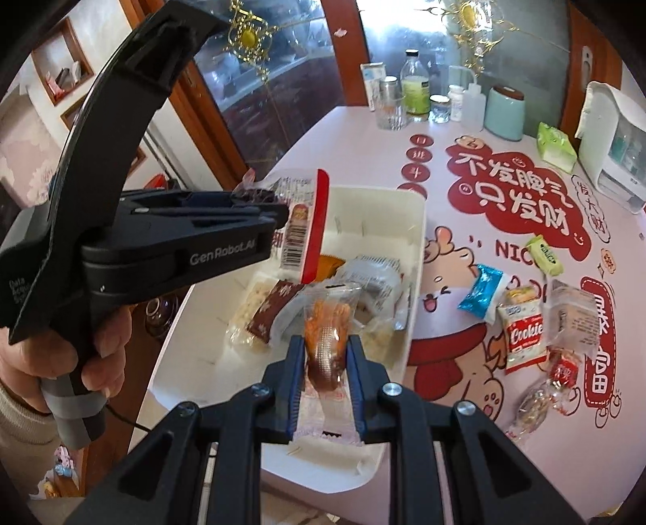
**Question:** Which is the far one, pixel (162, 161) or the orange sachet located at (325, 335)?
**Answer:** Probably pixel (162, 161).

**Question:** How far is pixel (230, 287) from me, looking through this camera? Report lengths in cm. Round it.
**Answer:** About 31 centimeters from the camera.

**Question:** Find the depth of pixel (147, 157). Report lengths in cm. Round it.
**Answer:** It's 101 centimeters away.

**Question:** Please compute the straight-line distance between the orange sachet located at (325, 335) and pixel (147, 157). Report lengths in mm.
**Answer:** The distance is about 1512 millimeters.

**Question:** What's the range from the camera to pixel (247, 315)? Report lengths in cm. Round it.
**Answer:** It's roughly 29 centimeters from the lens.

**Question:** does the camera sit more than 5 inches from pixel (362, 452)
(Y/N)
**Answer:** Y

